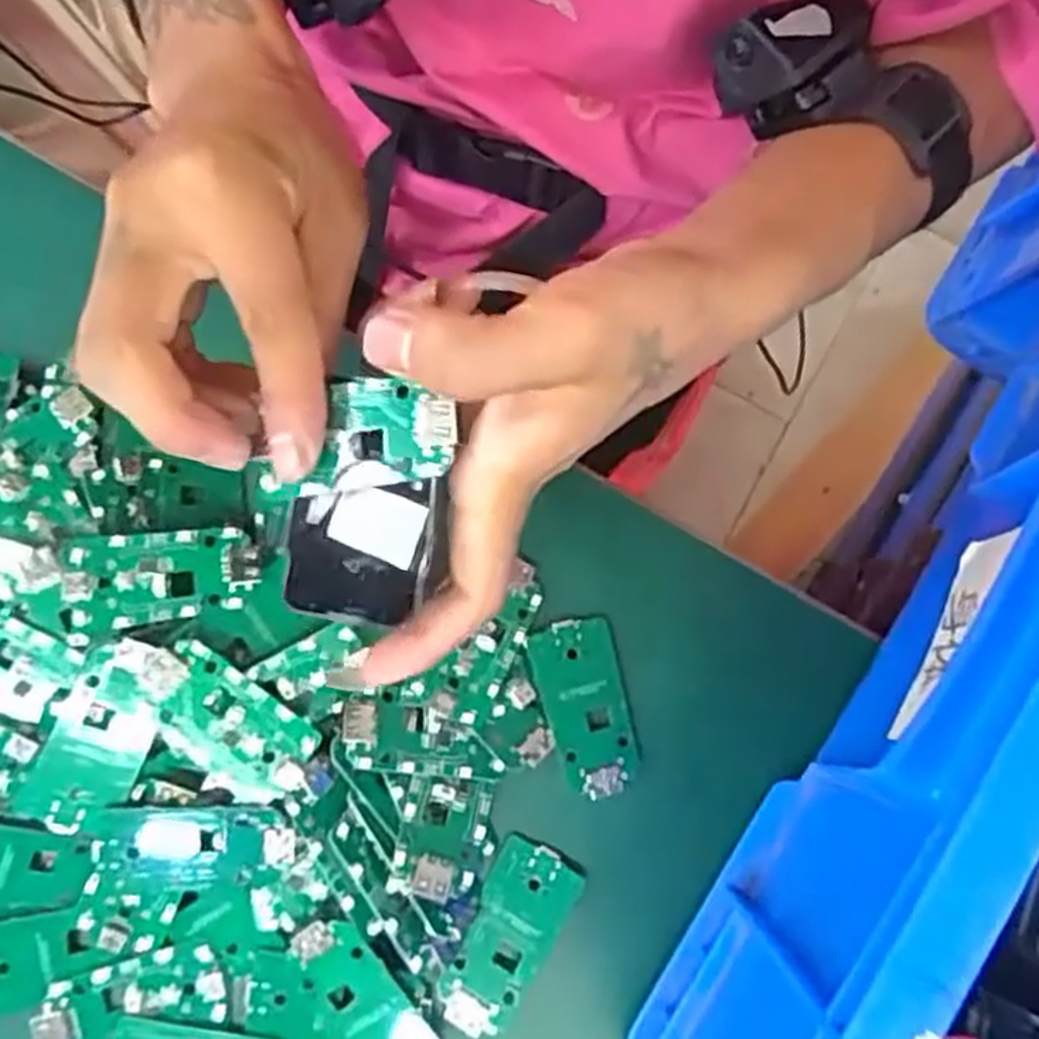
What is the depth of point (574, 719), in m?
0.350
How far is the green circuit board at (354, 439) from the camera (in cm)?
26.1
